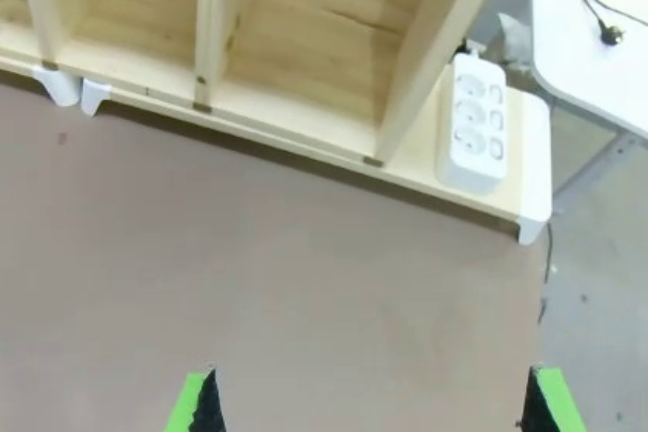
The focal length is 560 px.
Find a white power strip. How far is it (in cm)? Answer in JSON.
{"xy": [473, 145], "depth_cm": 59.6}
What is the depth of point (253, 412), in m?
0.502
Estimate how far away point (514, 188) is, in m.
0.637
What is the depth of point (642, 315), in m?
1.836
